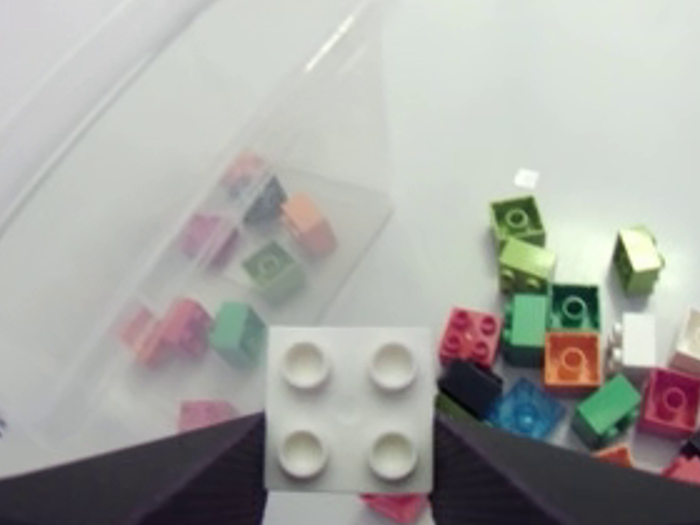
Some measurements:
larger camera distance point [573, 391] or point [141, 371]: Point [573, 391].
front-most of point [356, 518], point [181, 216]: Point [181, 216].
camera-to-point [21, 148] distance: 29.4 centimeters.
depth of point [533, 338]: 29.4 centimeters.
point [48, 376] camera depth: 30.4 centimeters.
